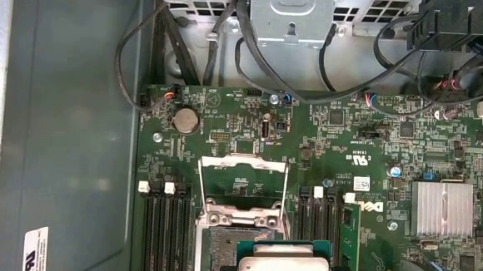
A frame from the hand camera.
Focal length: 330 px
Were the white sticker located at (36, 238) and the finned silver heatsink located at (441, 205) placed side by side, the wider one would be the finned silver heatsink.
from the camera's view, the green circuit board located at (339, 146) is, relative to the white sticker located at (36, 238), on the right.
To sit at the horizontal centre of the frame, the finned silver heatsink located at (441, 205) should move left.
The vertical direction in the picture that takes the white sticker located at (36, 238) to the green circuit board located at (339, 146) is up.
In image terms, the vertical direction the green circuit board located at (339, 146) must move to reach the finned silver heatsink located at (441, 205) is down.
